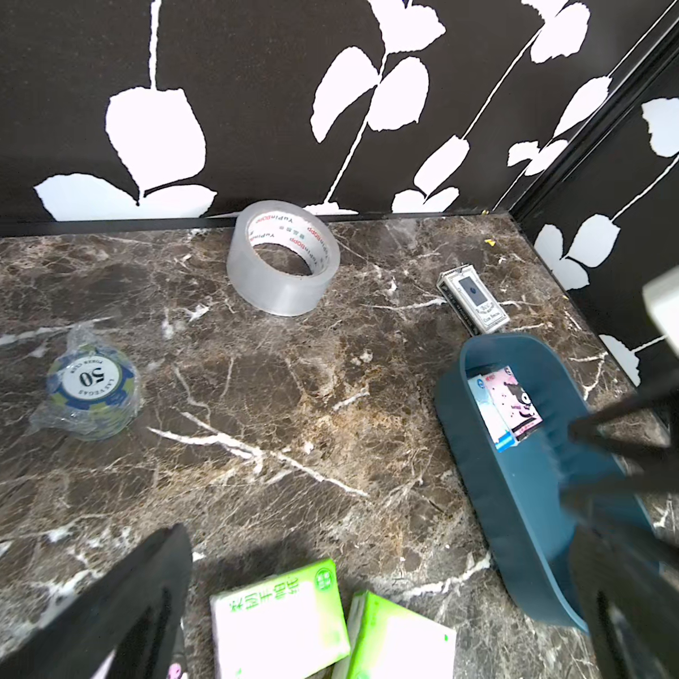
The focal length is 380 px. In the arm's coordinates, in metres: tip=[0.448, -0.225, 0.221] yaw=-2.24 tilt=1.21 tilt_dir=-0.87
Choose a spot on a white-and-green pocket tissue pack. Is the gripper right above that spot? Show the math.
White-and-green pocket tissue pack: at (278, 621)
Spot straight below the gripper: (245, 613)
Error right in the image: about 0.020 m
Error up in the image: about -0.002 m
Image right, in the arm's axes = (cos(yaw), sin(yaw)) = (cos(-2.24), sin(-2.24)) = (-0.620, -0.784)
Image up, in the arm's axes = (-sin(yaw), cos(yaw)) = (0.784, -0.620)
Move = error right * image right + error up * image up = 0.020 * (-0.620, -0.784) + (-0.002) * (0.784, -0.620) = (-0.014, -0.014) m
Target = tip + move = (0.448, -0.225) + (-0.014, -0.014) = (0.434, -0.239) m
Distance to move = sqrt((-0.014)^2 + (-0.014)^2) = 0.01980 m
Lined up (within 0.02 m)? 0.01980 < 0.02, so yes
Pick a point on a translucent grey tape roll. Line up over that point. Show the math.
Translucent grey tape roll: at (282, 293)
Spot straight below the gripper: (245, 613)
Error right in the image: about -0.020 m, after correcting for the viewing angle (in raw pixels, the point is right of the landing spot)
Error up in the image: about 0.222 m
Image right, in the arm's axes = (cos(yaw), sin(yaw)) = (cos(-2.24), sin(-2.24)) = (-0.620, -0.784)
Image up, in the arm's axes = (-sin(yaw), cos(yaw)) = (0.784, -0.620)
Move = error right * image right + error up * image up = -0.020 * (-0.620, -0.784) + 0.222 * (0.784, -0.620) = (0.186, -0.122) m
Target = tip + move = (0.448, -0.225) + (0.186, -0.122) = (0.634, -0.347) m
Distance to move = sqrt(0.186^2 + (-0.122)^2) = 0.222 m
Lined up before the move (within 0.02 m)? 0.222 >= 0.02, so no
